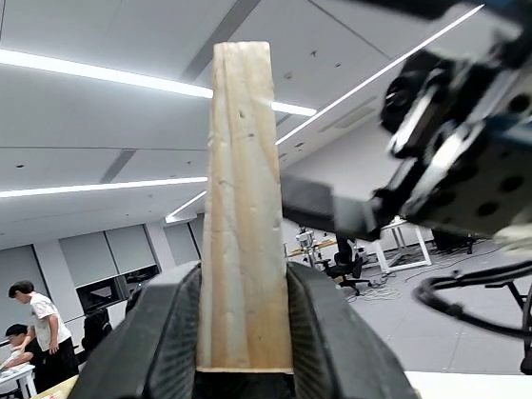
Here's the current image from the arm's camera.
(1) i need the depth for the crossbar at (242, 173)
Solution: approximately 100 mm
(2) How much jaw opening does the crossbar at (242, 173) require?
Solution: approximately 26 mm
